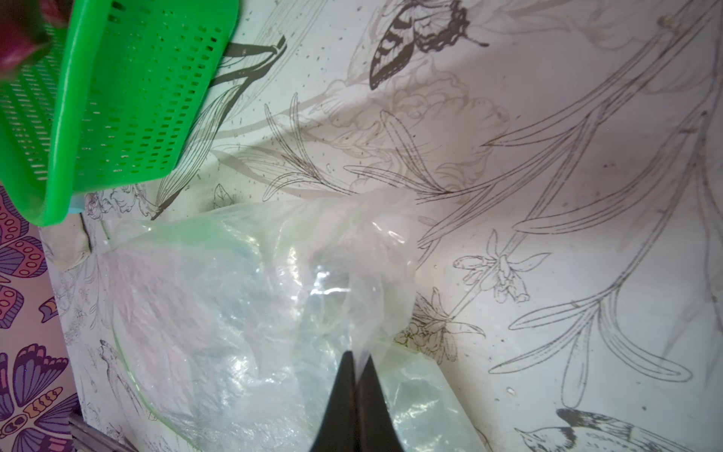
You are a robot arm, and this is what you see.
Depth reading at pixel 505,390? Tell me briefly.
0.149 m, roughly.
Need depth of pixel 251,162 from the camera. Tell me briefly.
Estimated at 0.217 m.
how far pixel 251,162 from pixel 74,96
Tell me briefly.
It's about 0.103 m.
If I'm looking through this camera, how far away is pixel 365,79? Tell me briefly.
Approximately 0.164 m.
